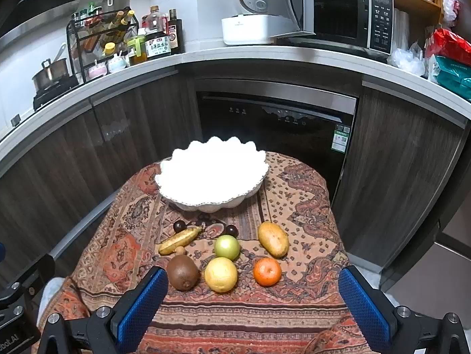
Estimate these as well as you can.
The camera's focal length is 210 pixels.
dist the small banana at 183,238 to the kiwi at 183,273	9.7 cm.
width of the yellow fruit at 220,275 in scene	5.4 cm.
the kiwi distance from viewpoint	31.7 cm.
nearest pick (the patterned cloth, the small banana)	The patterned cloth.
